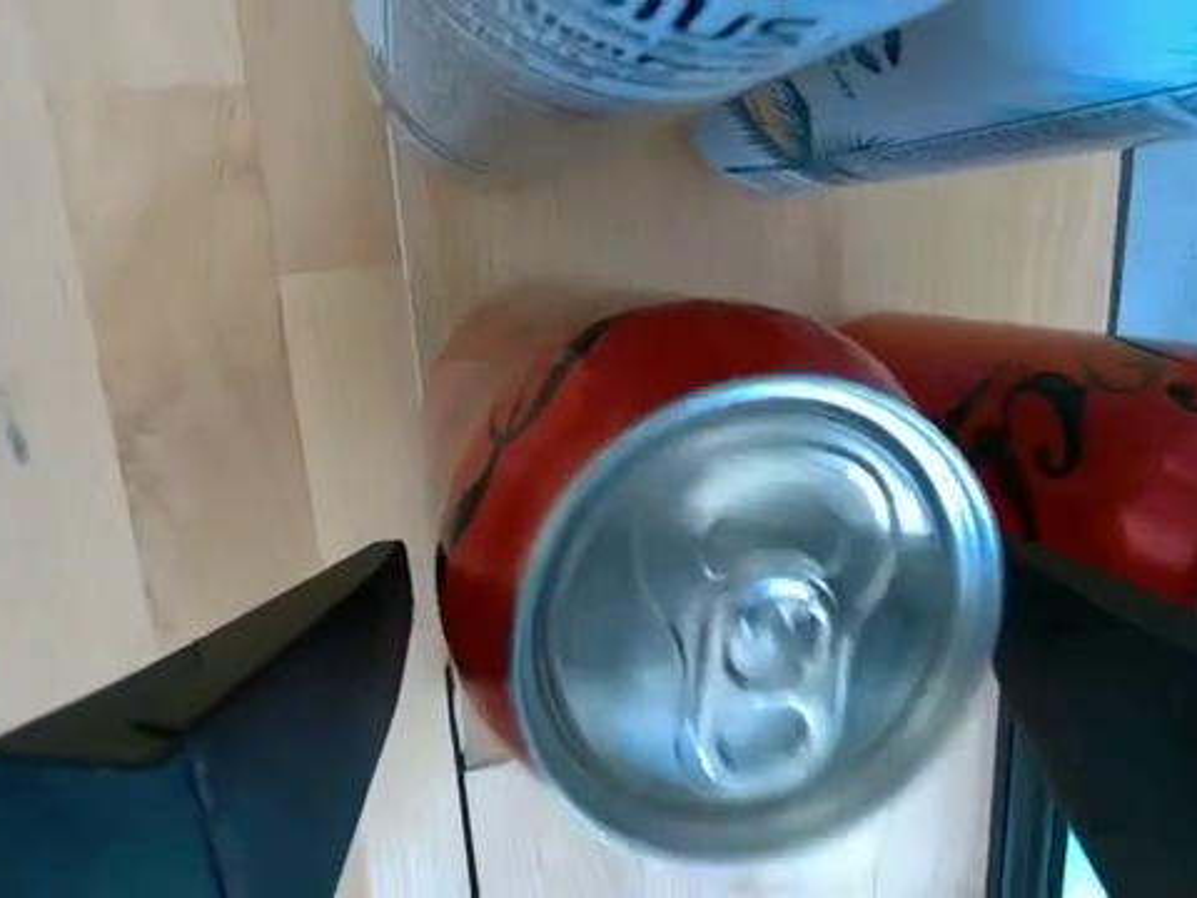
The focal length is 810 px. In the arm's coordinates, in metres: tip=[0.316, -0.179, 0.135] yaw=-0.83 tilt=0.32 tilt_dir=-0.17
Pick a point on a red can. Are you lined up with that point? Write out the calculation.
Red can: pixel (746, 587)
Where the gripper would land: (684, 586)
Error right in the picture ≈ -0.001 m
Error up in the picture ≈ 0.006 m
Picture right, in the arm's axes = (cos(yaw), sin(yaw)) = (cos(-0.83), sin(-0.83)) = (0.675, -0.738)
Picture up, in the arm's axes = (-sin(yaw), cos(yaw)) = (0.738, 0.675)
Move = error right × picture right + error up × picture up = -0.001 × (0.675, -0.738) + 0.006 × (0.738, 0.675) = (0.004, 0.005) m
Goal = tip + move = (0.316, -0.179) + (0.004, 0.005) = (0.320, -0.174) m
Length of the move = √(0.004² + 0.005²) = 0.006 m
Lined up (within 0.02 m)? 0.006 < 0.02, so yes
